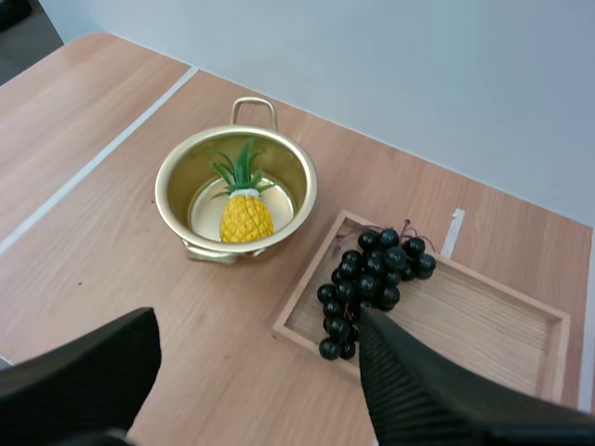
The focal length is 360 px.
[request] Tell me how wide the round gold metal pot is. I need it in cm. Roughly is fine.
[reply] roughly 17 centimeters
[request] need distance the pineapple near (x=246, y=222) to the round gold metal pot near (x=187, y=185)
I need it in cm. Roughly is fine.
[reply] roughly 10 centimeters
